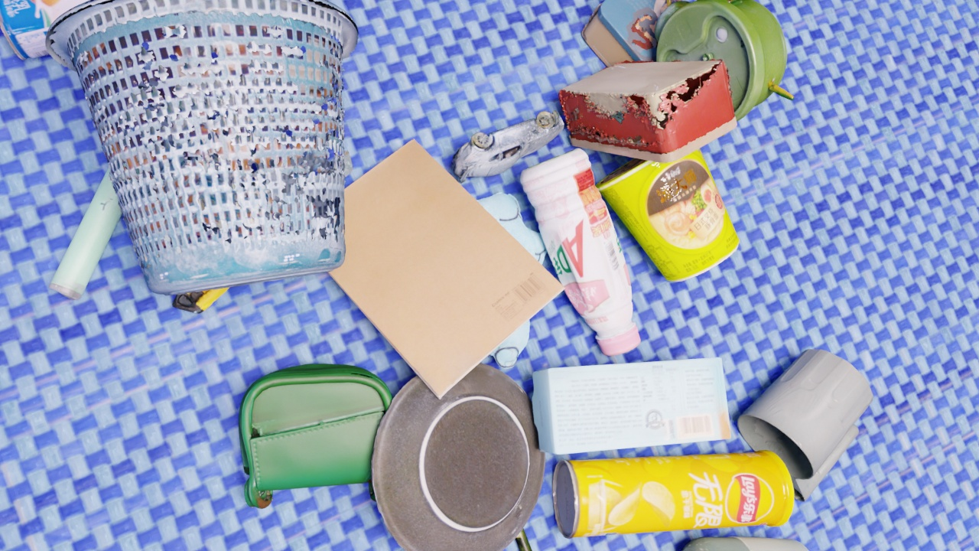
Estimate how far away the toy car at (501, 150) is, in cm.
68.9
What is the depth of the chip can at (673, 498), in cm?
65.5
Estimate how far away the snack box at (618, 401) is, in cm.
64.1
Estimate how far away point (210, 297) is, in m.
0.639
